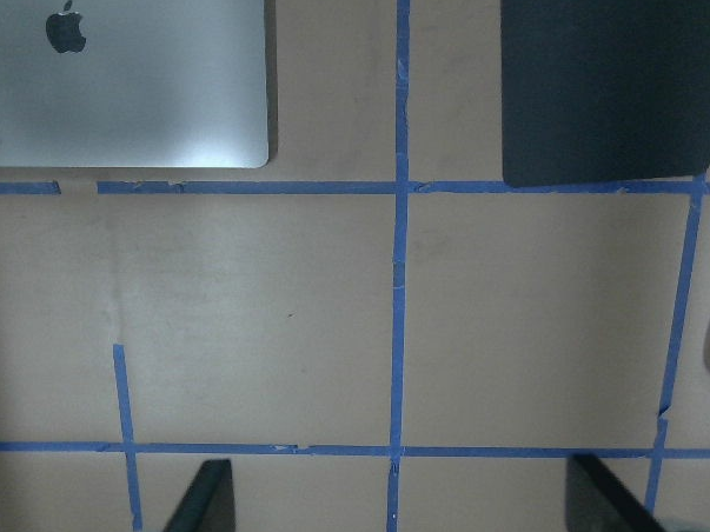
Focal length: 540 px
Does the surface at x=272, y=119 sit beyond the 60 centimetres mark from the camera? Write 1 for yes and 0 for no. 0
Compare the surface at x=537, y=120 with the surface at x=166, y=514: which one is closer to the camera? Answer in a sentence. From the camera's viewpoint, the closer of the surface at x=537, y=120 and the surface at x=166, y=514 is the surface at x=537, y=120.
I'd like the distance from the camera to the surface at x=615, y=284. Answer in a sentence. From the viewpoint of this photo, the surface at x=615, y=284 is 45.8 centimetres away.
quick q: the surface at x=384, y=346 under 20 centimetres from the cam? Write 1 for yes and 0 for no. 0
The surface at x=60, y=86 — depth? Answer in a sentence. Measured from the camera, the surface at x=60, y=86 is 42.5 centimetres away.
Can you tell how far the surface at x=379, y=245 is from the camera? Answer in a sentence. From where the picture was taken, the surface at x=379, y=245 is about 45.6 centimetres away.
